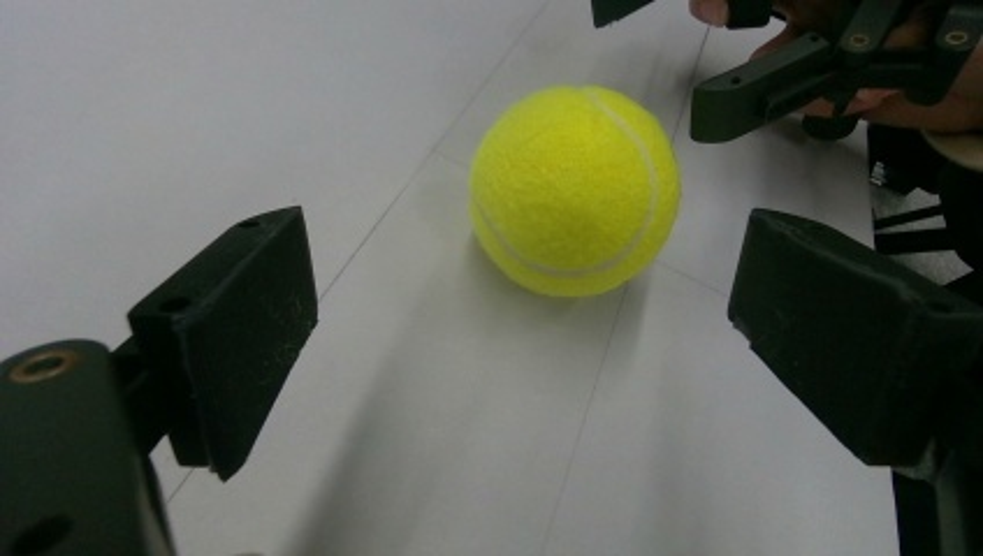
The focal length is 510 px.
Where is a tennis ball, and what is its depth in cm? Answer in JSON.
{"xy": [576, 174], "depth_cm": 13.2}
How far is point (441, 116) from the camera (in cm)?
21.8
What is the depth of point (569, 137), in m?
0.134
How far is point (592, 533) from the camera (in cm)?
14.2
